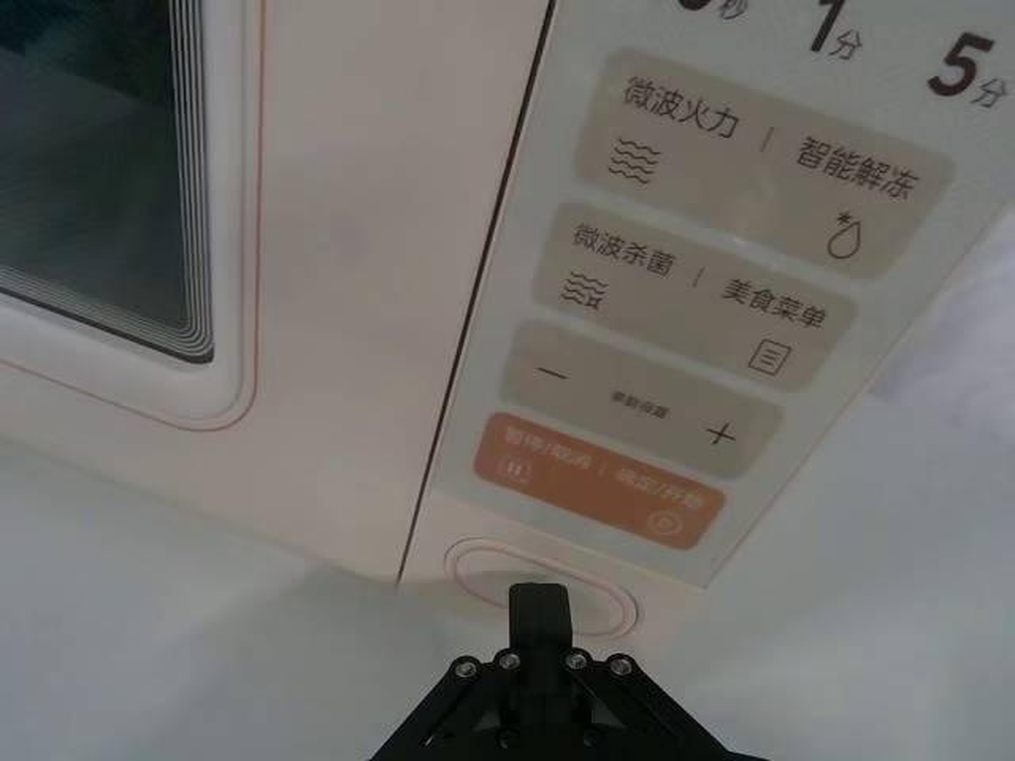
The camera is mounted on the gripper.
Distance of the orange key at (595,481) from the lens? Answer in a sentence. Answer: Seen from the camera, the orange key at (595,481) lies at a depth of 15.0 cm.
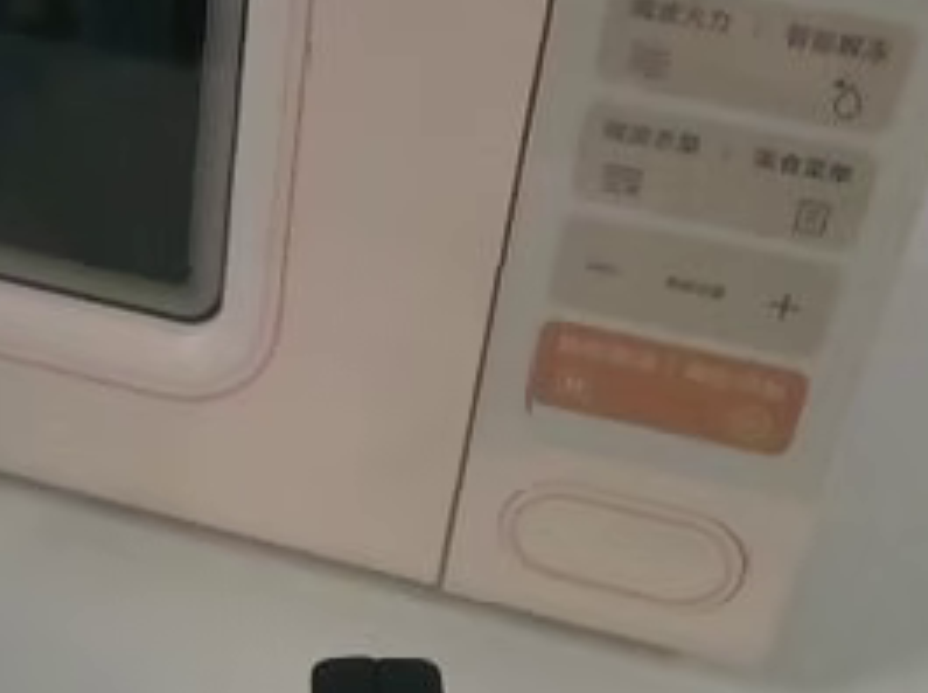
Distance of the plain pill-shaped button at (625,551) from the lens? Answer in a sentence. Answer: Seen from the camera, the plain pill-shaped button at (625,551) lies at a depth of 32.8 cm.
